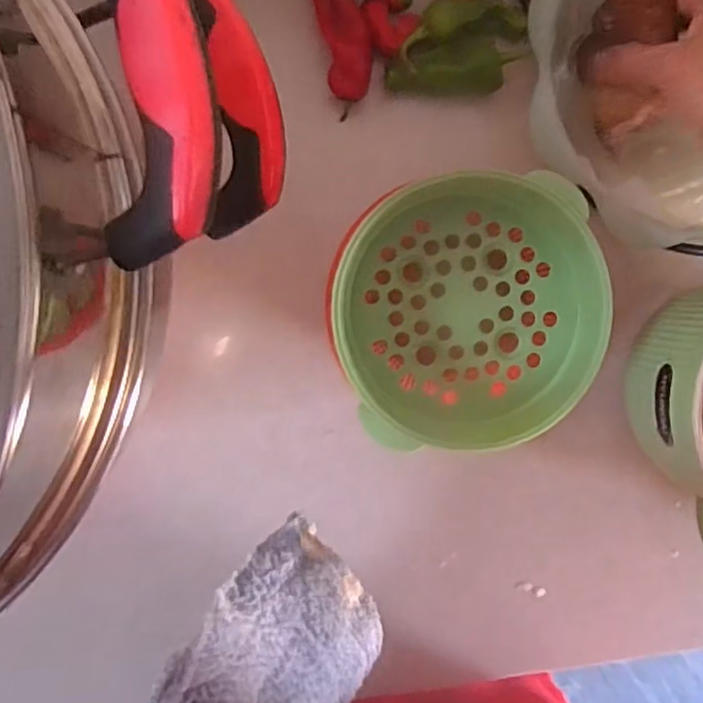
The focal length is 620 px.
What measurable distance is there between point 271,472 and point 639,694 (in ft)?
3.82

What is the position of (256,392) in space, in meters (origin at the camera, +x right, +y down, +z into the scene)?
(-0.066, 0.030, 0.474)

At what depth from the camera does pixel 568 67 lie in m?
0.45

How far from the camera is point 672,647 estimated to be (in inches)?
19.46

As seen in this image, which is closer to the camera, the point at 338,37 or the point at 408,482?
the point at 338,37

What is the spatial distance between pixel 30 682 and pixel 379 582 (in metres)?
0.26

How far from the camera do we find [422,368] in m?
0.44

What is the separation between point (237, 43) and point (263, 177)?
0.05 meters

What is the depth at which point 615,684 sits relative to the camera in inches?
47.62

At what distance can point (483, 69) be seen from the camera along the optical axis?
1.392ft

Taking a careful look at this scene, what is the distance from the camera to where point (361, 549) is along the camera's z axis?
49.2 centimetres

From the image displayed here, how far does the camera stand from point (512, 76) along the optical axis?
1.471 ft

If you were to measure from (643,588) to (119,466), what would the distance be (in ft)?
1.37

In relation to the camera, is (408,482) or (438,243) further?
(408,482)

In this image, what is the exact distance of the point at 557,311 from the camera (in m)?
0.42

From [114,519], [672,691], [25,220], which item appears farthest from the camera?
[672,691]

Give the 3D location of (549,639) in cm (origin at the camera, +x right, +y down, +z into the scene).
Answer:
(15.9, 22.8, 48.8)

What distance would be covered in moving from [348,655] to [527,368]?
21.0 cm

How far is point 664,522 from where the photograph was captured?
19.55 inches

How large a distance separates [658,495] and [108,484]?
42.4 centimetres

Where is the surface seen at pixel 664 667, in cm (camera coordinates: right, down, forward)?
(67.1, 67.3, 128.0)

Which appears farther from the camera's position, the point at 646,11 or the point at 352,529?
the point at 352,529

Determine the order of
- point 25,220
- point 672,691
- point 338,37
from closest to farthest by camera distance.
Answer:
point 25,220, point 338,37, point 672,691
